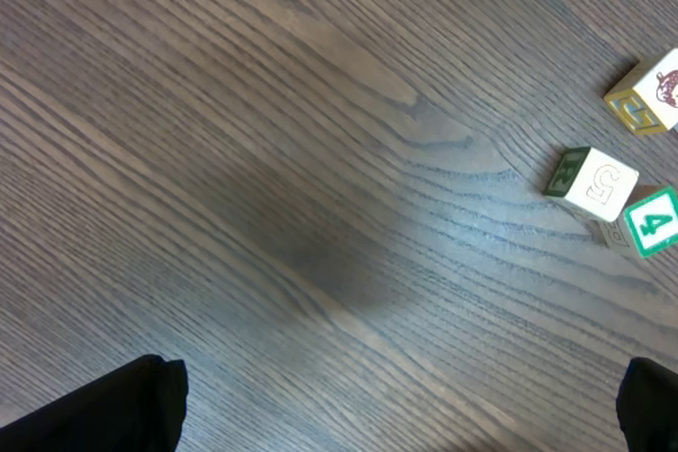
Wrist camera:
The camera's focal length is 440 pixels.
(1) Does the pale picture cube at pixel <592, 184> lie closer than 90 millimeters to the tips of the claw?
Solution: No.
